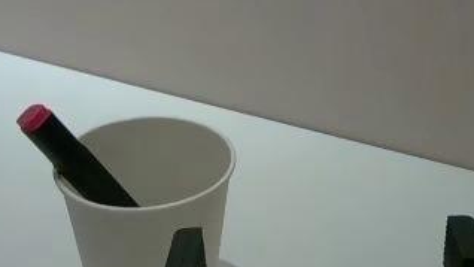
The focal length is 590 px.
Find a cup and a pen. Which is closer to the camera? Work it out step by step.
Cup: at (170, 163), depth ≈ 34.5 cm
Pen: at (48, 133), depth ≈ 27.0 cm
Comparison: 27.0 < 34.5
Answer: pen
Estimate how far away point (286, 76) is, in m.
0.552
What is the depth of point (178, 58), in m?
0.583
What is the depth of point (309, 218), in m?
0.446
